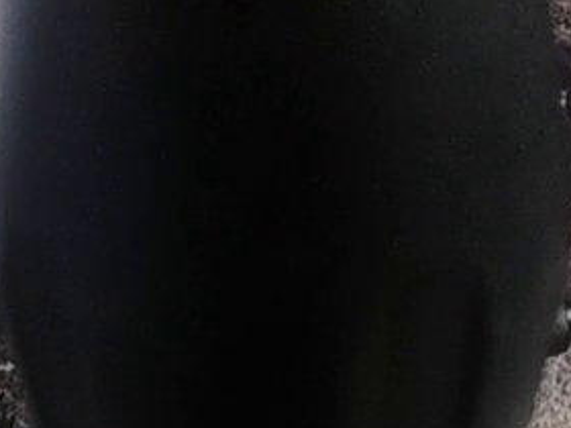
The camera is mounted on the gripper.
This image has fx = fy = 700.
If I'm looking through this camera, how far away is the surface at (447, 145)? Measure in centimeters. Round it. Spell it out.
=> Four centimetres
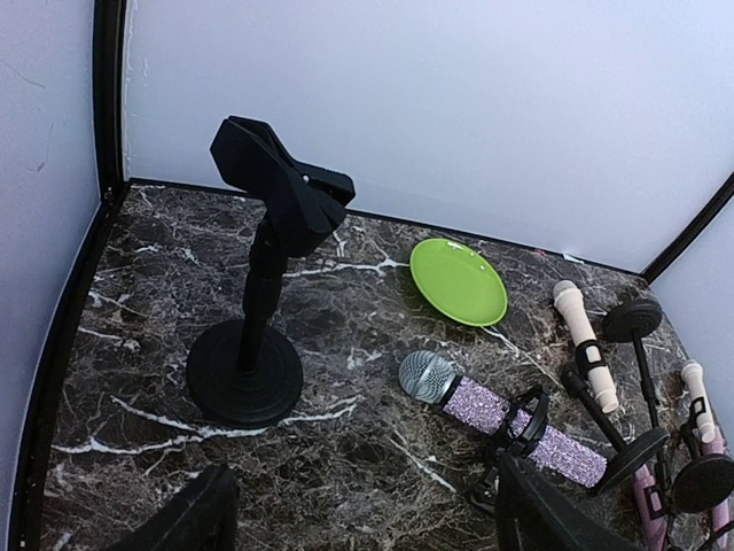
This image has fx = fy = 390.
If I'm looking through this camera, how far away is the surface at (518, 300)? Measure in centimeters. Round it. Spell it out.
=> Fifty-six centimetres
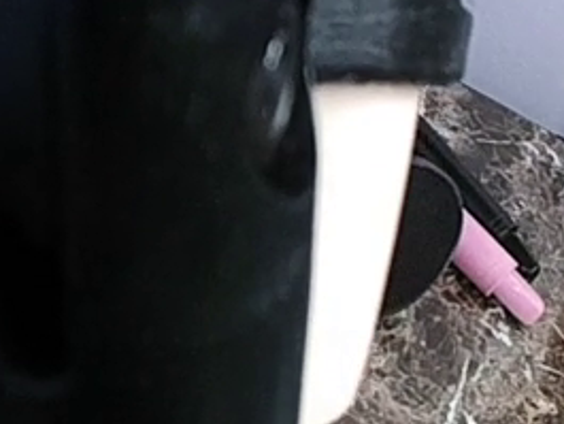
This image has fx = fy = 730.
If I'm looking through this camera, how far away is the surface at (347, 158)? Measure in centimeters. Round it. Spell it out.
=> Seven centimetres
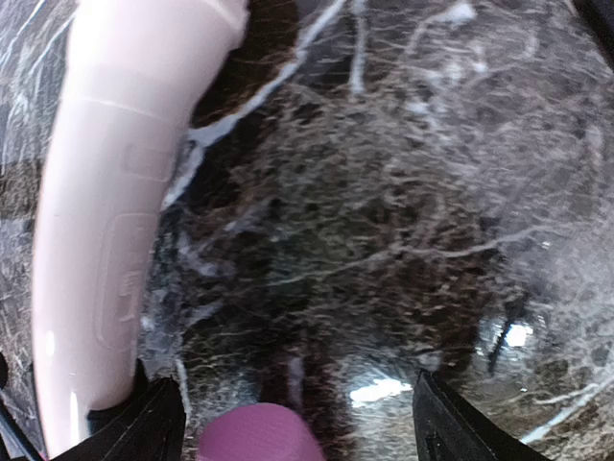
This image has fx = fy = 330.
If I'm looking through this camera, how far away is the surface at (568, 104)? Measure in centimeters. Round it. Spell it out.
=> Seven centimetres
